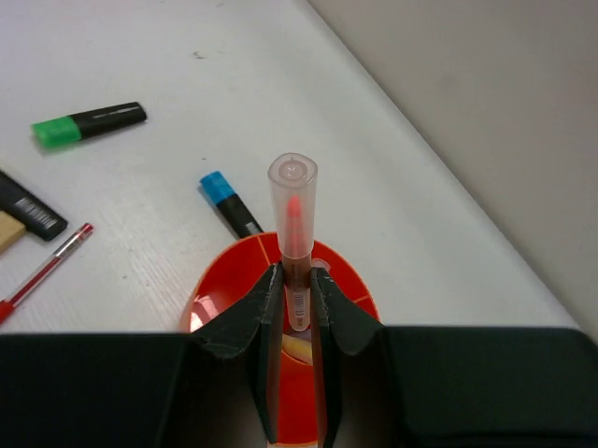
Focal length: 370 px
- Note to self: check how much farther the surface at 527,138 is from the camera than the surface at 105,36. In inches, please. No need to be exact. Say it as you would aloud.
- three inches
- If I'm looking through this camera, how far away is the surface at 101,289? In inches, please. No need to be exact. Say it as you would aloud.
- twelve inches
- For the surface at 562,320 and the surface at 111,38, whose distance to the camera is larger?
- the surface at 562,320
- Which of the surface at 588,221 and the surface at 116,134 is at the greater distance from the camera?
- the surface at 588,221
